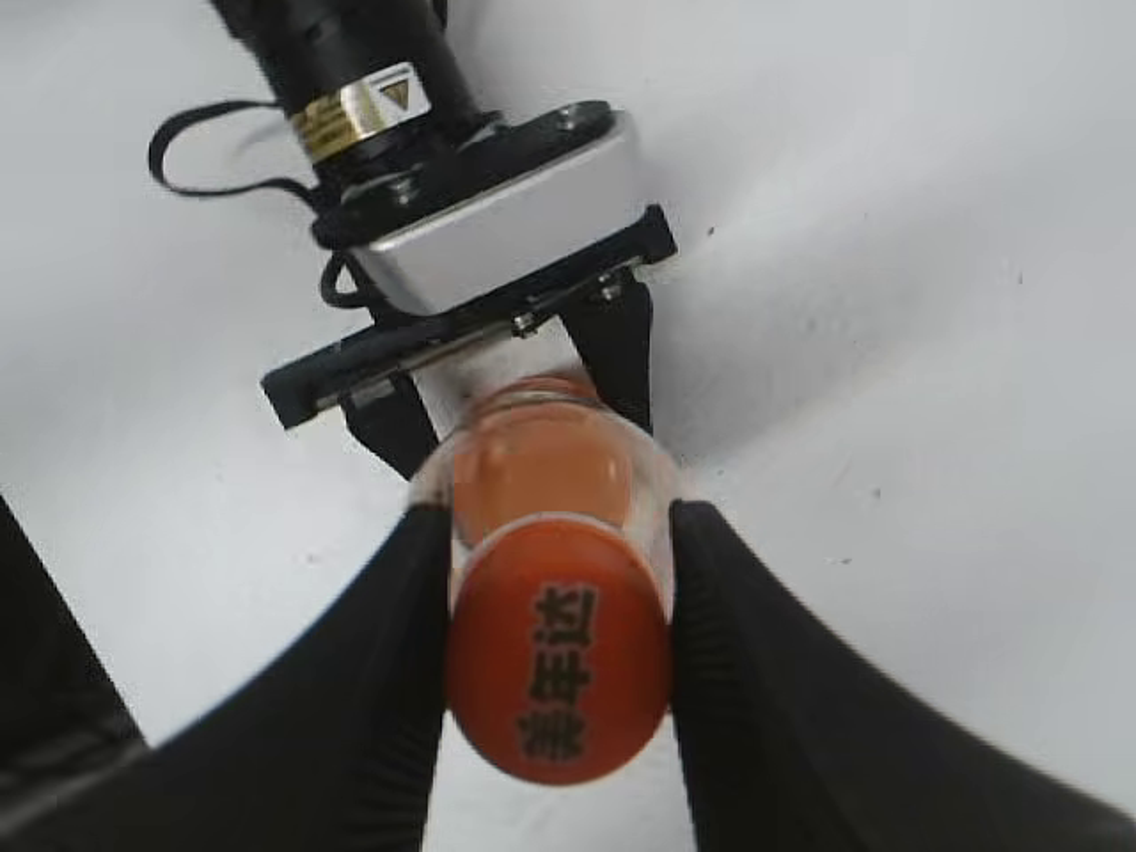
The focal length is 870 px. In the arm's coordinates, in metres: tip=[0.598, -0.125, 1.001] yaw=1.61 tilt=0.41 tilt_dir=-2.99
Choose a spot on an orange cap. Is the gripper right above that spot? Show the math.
Orange cap: at (560, 671)
Going straight down, the gripper lands at: (563, 576)
Error right in the picture ~ 0.000 m
Error up in the picture ~ -0.007 m
Picture right, in the arm's axes = (cos(yaw), sin(yaw)) = (cos(1.61), sin(1.61)) = (-0.039, 0.999)
Picture up, in the arm's axes = (-sin(yaw), cos(yaw)) = (-0.999, -0.039)
Move = error right * picture right + error up * picture up = 0.000 * (-0.039, 0.999) + (-0.007) * (-0.999, -0.039) = (0.007, 0.000) m
New position = tip + move = (0.598, -0.125) + (0.007, 0.000) = (0.605, -0.125) m
Length of the move = sqrt(0.007**2 + 0.000**2) = 0.007 m
Lined up (within 0.02 m)? 0.007 < 0.02, so yes
